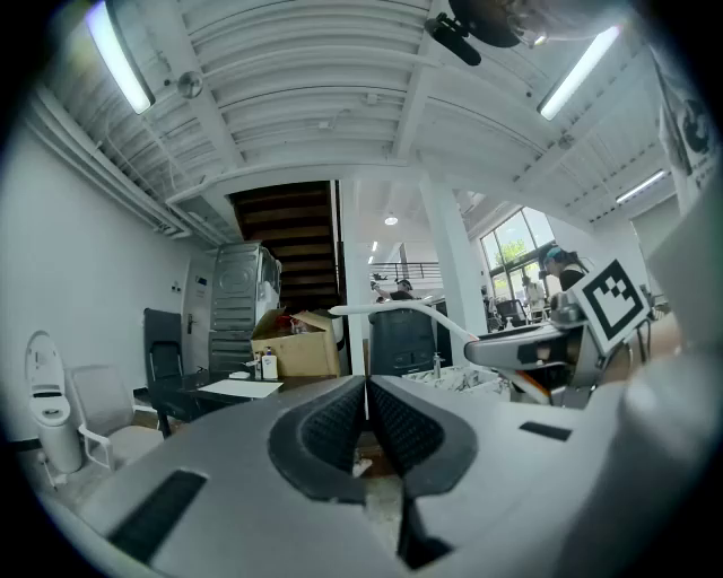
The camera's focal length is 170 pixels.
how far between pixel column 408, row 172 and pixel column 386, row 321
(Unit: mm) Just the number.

1524

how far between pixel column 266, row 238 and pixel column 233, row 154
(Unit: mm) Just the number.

1153

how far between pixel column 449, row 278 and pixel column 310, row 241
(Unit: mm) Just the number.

1898

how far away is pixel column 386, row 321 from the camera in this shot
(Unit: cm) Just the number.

141.3

